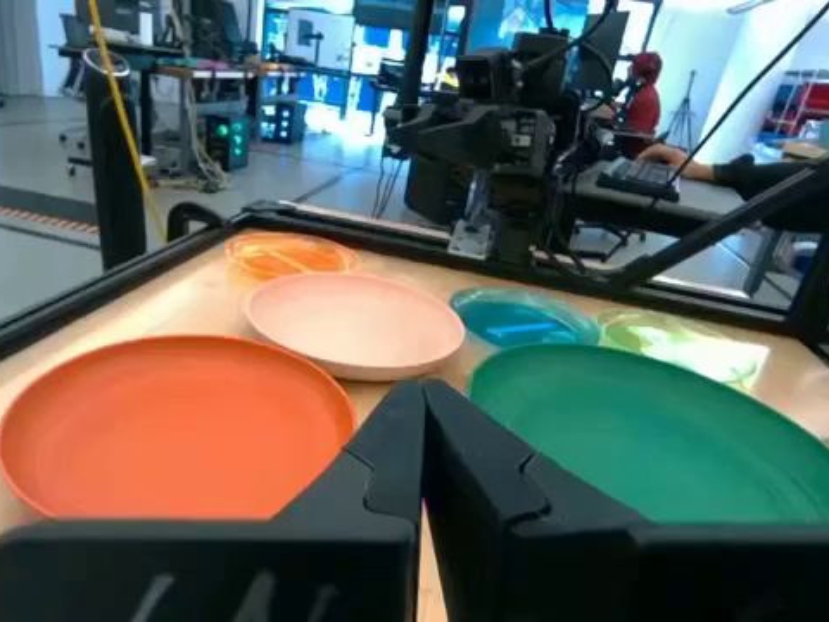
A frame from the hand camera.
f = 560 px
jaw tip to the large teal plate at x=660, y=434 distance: 39 centimeters
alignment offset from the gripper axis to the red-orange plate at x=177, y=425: 13 centimeters to the left, 13 centimeters down
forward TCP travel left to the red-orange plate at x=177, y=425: 22 centimeters
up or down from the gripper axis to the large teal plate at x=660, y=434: down
